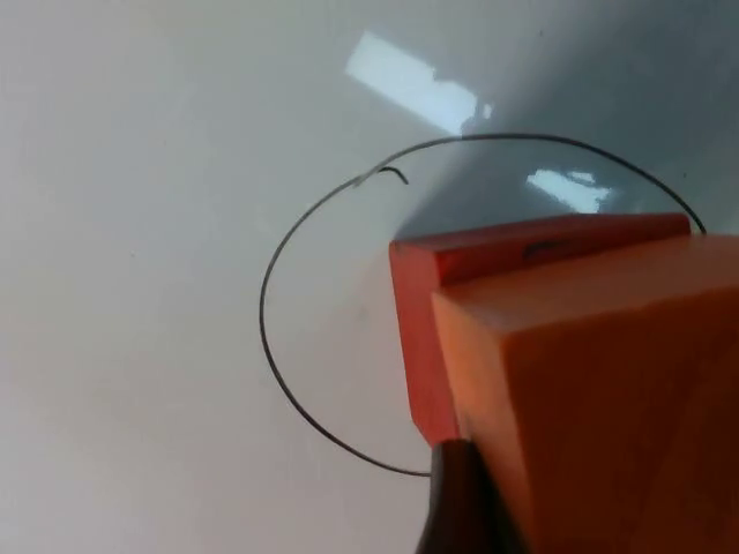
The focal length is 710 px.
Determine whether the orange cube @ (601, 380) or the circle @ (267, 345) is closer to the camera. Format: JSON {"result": "orange cube"}
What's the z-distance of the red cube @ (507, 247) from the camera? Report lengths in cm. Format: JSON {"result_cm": 13.0}
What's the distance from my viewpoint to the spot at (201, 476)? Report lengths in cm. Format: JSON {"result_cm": 18.1}
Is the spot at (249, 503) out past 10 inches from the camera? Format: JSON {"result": false}
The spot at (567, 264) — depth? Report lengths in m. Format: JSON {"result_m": 0.123}
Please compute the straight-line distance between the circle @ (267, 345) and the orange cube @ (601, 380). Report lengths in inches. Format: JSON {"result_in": 4.3}
